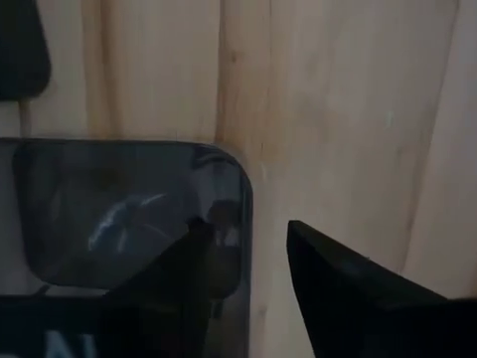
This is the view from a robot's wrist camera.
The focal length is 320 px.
Prompt: I need the approach-axis distance from the fingertips to the translucent dark grey plastic basket @ (106,213). Tell me briefly.
Response: 4.7 inches forward.

Prompt: Check: the translucent dark grey plastic basket @ (106,213) lies to the left of the end effector? (Y/N)
Response: Y

